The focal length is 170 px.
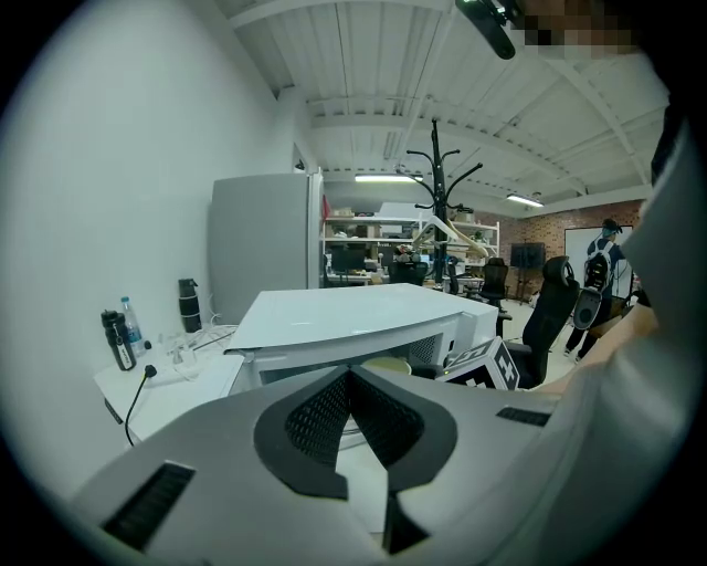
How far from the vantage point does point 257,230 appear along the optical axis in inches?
27.19

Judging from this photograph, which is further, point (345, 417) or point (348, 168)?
point (348, 168)

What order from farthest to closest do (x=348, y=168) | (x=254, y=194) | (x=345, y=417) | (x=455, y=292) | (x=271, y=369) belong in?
(x=348, y=168) > (x=455, y=292) > (x=254, y=194) > (x=271, y=369) > (x=345, y=417)

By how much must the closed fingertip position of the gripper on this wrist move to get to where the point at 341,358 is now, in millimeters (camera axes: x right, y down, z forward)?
(-17, 43, 82)

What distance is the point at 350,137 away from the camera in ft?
6.990

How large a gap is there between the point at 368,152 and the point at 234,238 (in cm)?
289.3

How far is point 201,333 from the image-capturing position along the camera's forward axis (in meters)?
0.583

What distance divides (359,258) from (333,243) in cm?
87.7

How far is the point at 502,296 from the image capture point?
266.2 centimetres

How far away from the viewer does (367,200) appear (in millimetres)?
3616

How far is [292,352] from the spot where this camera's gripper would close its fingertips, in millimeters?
95

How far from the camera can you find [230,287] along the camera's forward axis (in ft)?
2.346

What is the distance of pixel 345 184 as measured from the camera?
139.28 inches

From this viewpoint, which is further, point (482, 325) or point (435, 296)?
point (435, 296)

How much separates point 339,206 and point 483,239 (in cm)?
352.6

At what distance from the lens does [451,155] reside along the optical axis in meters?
2.250

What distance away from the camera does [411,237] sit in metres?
3.553

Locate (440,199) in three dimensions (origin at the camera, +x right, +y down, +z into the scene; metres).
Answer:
(0.408, -0.359, 0.653)

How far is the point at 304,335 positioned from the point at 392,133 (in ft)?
9.638

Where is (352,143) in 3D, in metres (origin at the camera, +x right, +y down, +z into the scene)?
(0.061, -2.223, 2.275)

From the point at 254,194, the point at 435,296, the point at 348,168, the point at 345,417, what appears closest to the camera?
the point at 345,417

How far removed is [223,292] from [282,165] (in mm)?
1140

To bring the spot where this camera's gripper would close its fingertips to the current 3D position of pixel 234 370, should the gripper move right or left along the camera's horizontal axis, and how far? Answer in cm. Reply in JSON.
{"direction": "left", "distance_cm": 10.3}

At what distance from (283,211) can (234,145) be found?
29.20 inches

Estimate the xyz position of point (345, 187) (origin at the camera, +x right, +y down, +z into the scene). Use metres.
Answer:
(-0.093, -2.122, 3.558)

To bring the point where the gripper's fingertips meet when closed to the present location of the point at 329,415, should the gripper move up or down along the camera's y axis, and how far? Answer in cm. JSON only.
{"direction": "down", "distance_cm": 2.4}

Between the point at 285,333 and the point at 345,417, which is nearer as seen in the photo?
the point at 345,417
